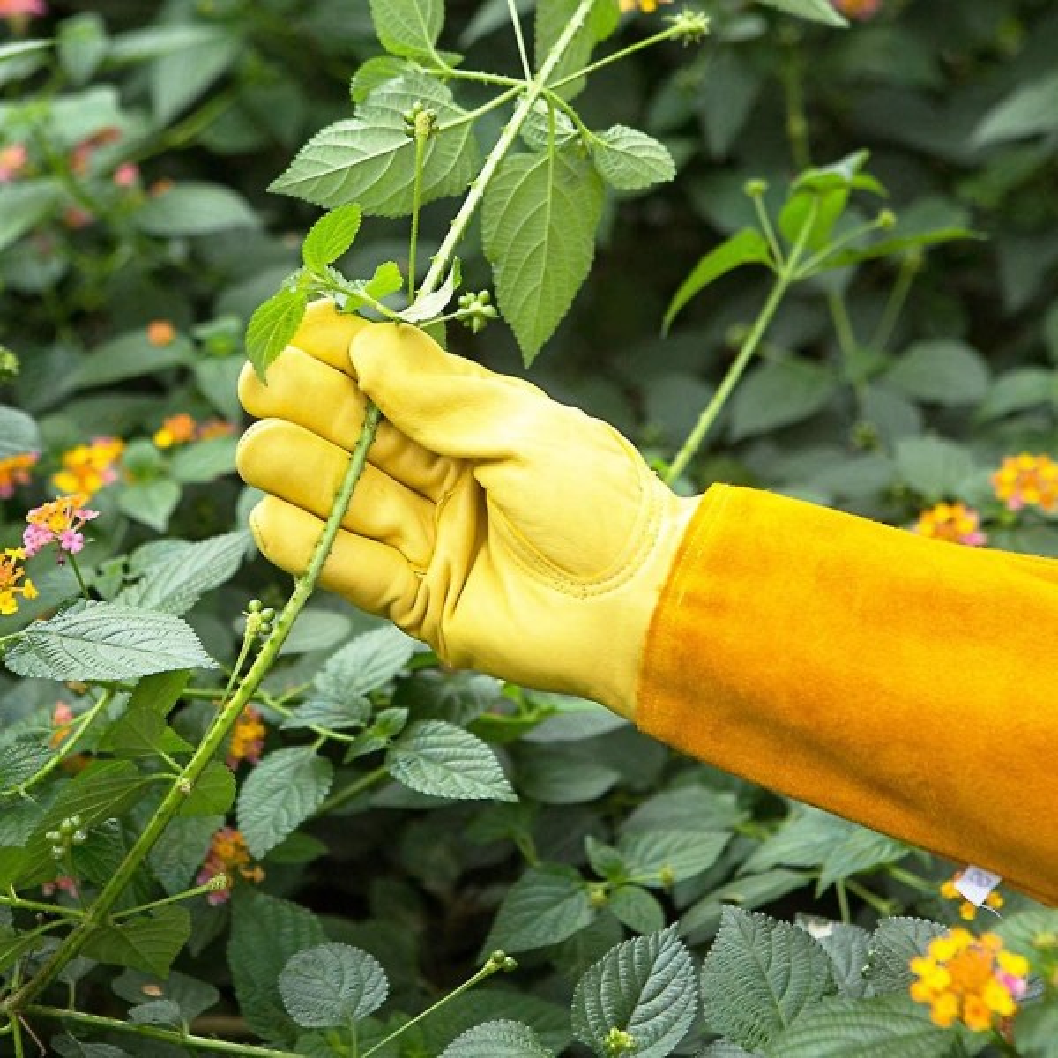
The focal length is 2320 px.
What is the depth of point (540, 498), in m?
0.880
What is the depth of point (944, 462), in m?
1.298
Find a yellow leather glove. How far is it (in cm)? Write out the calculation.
Location: (464, 506)
Opposite edges: (245, 369), (648, 623)
Size in the image = sqrt((648 - 245)^2 + (623 - 369)^2) = 476 px
True size: about 18.5 cm
Distance from the camera = focal length * true size / size in the image = 2320 * 18.5 / 476 = 90.2 cm
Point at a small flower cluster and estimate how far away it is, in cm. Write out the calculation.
Location: (968, 979)
Opposite edges: (912, 972), (1025, 983)
Size in the image = sqrt((1025 - 912)^2 + (983 - 972)^2) = 114 px
True size: about 3.8 cm
Distance from the camera = focal length * true size / size in the image = 2320 * 3.8 / 114 = 77.3 cm
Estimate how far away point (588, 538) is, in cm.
88.3
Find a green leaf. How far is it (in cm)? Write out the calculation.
Location: (540, 238)
Opposite edges: (526, 365), (551, 154)
Size in the image = sqrt((551 - 526)^2 + (365 - 154)^2) = 212 px
True size: about 8.9 cm
Distance from the camera = focal length * true size / size in the image = 2320 * 8.9 / 212 = 97.4 cm
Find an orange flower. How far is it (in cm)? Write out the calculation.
Location: (228, 863)
Opposite edges: (217, 903), (235, 829)
Size in the image = sqrt((235 - 217)^2 + (903 - 829)^2) = 76 px
True size: about 3.3 cm
Distance from the camera = focal length * true size / size in the image = 2320 * 3.3 / 76 = 100.7 cm
